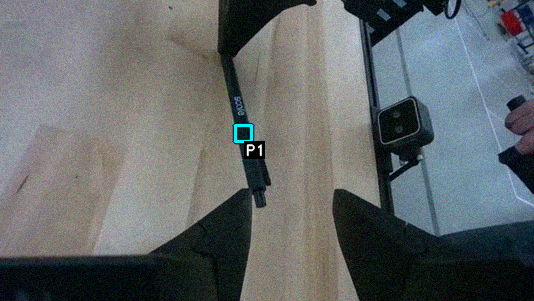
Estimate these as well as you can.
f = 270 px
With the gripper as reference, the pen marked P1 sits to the left.
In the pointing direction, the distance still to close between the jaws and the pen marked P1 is 69mm.
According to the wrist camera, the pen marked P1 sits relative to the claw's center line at 9mm up.
